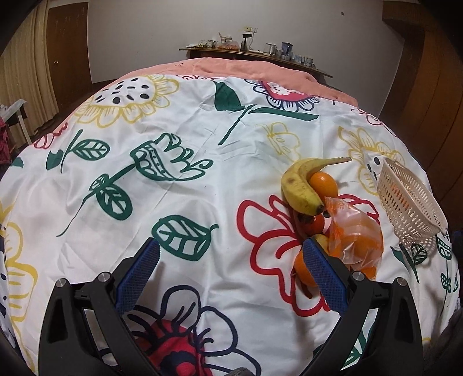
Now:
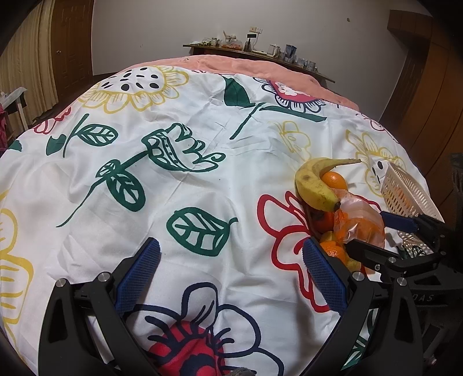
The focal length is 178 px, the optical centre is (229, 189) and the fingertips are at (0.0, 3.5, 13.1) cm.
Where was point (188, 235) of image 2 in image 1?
[171, 241]
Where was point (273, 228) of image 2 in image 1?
[251, 233]
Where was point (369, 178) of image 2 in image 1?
[363, 176]
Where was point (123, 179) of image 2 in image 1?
[112, 192]
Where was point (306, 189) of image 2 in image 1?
[289, 192]
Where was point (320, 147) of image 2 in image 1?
[311, 146]
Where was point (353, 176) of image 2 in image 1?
[345, 174]
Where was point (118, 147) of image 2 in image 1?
[109, 161]
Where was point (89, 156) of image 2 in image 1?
[83, 171]
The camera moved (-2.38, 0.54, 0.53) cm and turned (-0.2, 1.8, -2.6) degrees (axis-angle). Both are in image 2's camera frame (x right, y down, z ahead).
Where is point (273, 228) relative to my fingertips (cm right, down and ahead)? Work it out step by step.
In image 1: (251, 233)
Lens distortion: small
With the camera's turn undone = (251, 233) rotated by (0.2, -1.8, 2.6) degrees = (243, 233)
Disparity in x = 243 − 273 = -30 px
Pixels from centre = 243 − 229 = 14 px
Depth = (focal length × move right − pixels from centre × move ahead) / disparity = (178 × (-2.38) − 14 × 0.53) / (-30) = (-423.64 − 7.42) / (-30) = -431.06 / (-30) = 14.4 cm
Right of the camera = (x − centre x) × depth / focal length = (273 − 229) × 14.4 / 178 = 3.6 cm
Down from the camera = (y − centre y) × depth / focal length = (228 − 189) × 14.4 / 178 = 3.2 cm
Offset = (right, down, depth) − fingertips = (3.6, 3.2, 14.4) − (0.0, 3.5, 13.1) = (3.6, -0.3, 1.3) cm
Between the fingers? maybe
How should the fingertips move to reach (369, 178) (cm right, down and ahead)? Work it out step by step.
In image 1: (363, 176)
Lens distortion: too large to triangulate
Depth ≈ 22.3 cm
Right of the camera ≈ 22.7 cm
Down from the camera ≈ -1.7 cm
Offset = (right, down, depth) − fingertips = (22.7, -1.7, 22.3) − (0.0, 3.5, 13.1) = (22.7, -5.2, 9.2) cm
Between the fingers? no
